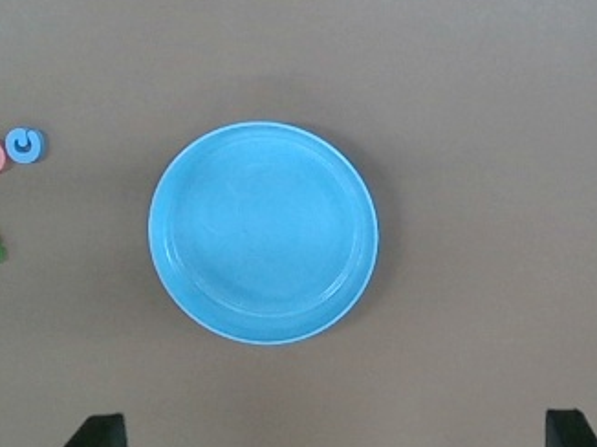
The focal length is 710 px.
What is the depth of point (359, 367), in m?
0.653
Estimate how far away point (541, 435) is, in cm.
65.8
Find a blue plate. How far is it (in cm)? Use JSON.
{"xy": [262, 228], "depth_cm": 63.1}
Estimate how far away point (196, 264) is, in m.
0.637
